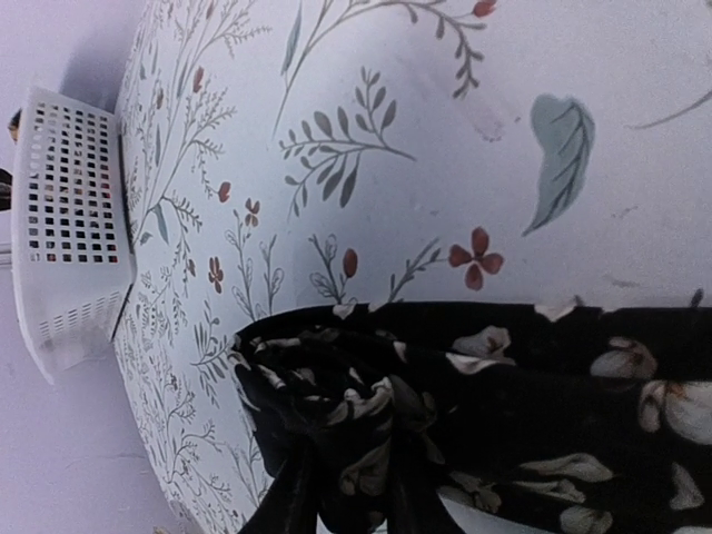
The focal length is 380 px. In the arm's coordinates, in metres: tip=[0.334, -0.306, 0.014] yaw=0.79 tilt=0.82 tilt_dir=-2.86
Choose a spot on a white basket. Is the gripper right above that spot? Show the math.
White basket: pixel (72, 258)
Where the gripper would land: (383, 436)
Offset right in the picture ~ -0.262 m
Offset up in the picture ~ 0.043 m
Picture right, in the arm's axes = (cos(yaw), sin(yaw)) = (cos(0.79), sin(0.79)) = (0.704, 0.710)
Picture up, in the arm's axes = (-sin(yaw), cos(yaw)) = (-0.710, 0.704)
Move = offset right * picture right + offset up * picture up = -0.262 * (0.704, 0.710) + 0.043 * (-0.710, 0.704) = (-0.215, -0.156) m
Target = tip + move = (0.334, -0.306) + (-0.215, -0.156) = (0.119, -0.462) m
Distance to move = sqrt((-0.215)**2 + (-0.156)**2) = 0.266 m
Lined up (within 0.02 m)? 0.266 >= 0.02, so no
